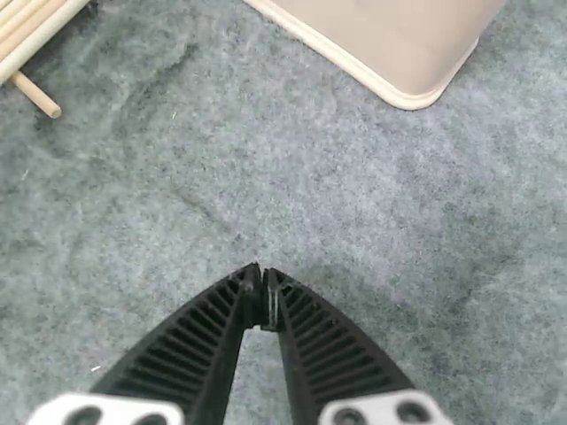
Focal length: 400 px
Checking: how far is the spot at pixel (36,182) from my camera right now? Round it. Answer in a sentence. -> The spot at pixel (36,182) appears at a camera distance of 16 centimeters.
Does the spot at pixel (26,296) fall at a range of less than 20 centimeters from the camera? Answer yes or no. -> yes
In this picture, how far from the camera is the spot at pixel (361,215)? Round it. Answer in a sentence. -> From the lens, the spot at pixel (361,215) is about 17 centimeters away.
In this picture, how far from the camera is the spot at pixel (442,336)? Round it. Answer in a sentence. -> In camera coordinates, the spot at pixel (442,336) has a depth of 16 centimeters.
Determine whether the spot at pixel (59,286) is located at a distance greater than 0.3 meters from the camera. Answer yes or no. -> no
